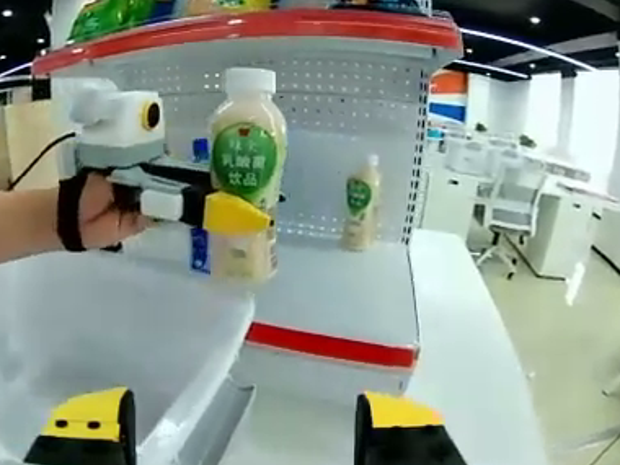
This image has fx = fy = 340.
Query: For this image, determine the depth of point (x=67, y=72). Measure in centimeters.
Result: The camera is 50 centimeters from point (x=67, y=72).
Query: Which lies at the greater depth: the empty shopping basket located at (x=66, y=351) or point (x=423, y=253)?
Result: Point (x=423, y=253) is more distant.
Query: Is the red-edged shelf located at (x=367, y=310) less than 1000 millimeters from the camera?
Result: yes
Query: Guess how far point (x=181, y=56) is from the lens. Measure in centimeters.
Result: 59 centimeters.
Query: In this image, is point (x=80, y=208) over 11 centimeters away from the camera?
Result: yes
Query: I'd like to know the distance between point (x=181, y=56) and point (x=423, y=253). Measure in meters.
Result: roughly 0.86 meters
